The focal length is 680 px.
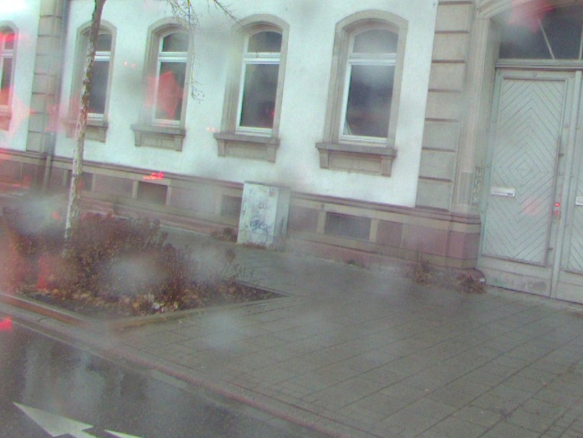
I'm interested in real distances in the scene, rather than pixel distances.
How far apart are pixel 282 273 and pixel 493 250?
10.3 feet

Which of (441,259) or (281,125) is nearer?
(441,259)

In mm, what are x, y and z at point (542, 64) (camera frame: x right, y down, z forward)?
(3629, -2146, 9290)

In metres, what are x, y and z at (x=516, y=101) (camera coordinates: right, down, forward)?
(3.33, -1.66, 9.57)

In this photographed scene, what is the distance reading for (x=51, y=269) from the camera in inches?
302

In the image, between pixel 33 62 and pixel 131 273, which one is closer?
pixel 131 273

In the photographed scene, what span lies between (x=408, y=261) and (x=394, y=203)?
0.94m

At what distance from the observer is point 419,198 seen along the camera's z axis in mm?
9999

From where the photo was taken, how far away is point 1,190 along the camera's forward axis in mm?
17020

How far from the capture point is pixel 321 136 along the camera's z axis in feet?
37.2

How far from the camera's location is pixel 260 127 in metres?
12.5

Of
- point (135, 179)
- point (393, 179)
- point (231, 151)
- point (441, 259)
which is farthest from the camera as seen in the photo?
point (135, 179)

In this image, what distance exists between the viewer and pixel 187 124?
43.9ft

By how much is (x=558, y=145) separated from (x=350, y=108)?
11.5 ft

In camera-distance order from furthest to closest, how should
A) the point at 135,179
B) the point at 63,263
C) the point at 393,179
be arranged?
the point at 135,179 > the point at 393,179 > the point at 63,263

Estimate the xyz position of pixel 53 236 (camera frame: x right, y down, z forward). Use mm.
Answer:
(-2722, 191, 8341)

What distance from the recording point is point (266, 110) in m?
12.1

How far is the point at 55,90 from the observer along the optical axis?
1606 cm

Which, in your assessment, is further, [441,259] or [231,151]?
[231,151]

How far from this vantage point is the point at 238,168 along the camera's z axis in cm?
1253

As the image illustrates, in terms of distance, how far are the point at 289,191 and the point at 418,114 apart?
8.67ft

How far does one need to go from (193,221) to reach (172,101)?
2.20 meters

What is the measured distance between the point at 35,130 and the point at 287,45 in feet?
23.6
